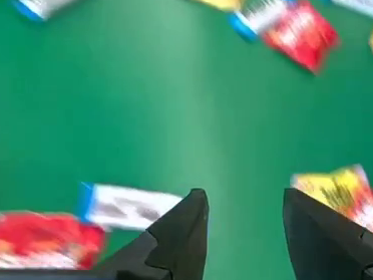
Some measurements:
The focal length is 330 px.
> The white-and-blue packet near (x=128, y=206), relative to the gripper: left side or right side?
Left, judging by the image.
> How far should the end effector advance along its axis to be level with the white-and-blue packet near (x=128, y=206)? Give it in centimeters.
About 13.3 cm, forward only.
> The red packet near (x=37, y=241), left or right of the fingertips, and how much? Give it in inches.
Roughly 5.8 in to the left.
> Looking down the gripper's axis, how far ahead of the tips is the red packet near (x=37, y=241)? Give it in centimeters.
I'd say 10.7 cm.
